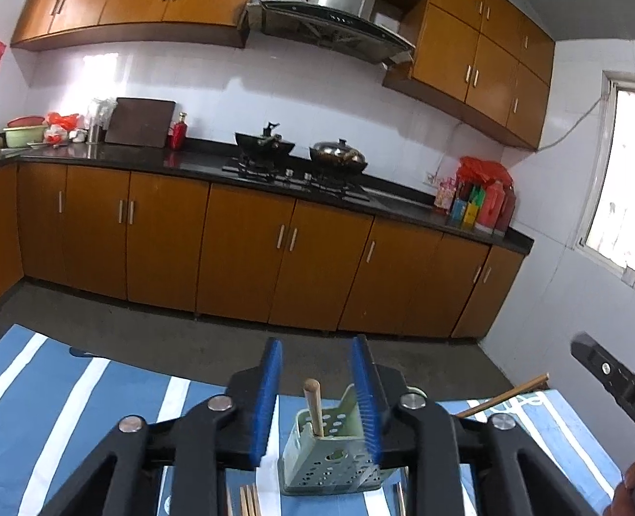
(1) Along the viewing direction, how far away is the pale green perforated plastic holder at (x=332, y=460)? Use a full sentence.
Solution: Relative to the camera, the pale green perforated plastic holder at (x=332, y=460) sits at a depth of 0.234 m.
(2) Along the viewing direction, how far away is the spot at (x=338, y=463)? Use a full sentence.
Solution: Relative to the camera, the spot at (x=338, y=463) sits at a depth of 0.239 m.
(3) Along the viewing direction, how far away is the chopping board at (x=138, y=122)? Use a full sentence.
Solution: Relative to the camera, the chopping board at (x=138, y=122) sits at a depth of 1.420 m.
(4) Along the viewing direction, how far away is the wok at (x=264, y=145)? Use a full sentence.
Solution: Relative to the camera, the wok at (x=264, y=145) sits at a depth of 1.308 m.
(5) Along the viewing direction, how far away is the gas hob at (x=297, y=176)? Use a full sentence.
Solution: Relative to the camera, the gas hob at (x=297, y=176) sits at a depth of 1.442 m.
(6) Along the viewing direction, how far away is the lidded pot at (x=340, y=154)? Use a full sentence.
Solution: Relative to the camera, the lidded pot at (x=340, y=154) sits at a depth of 1.439 m.
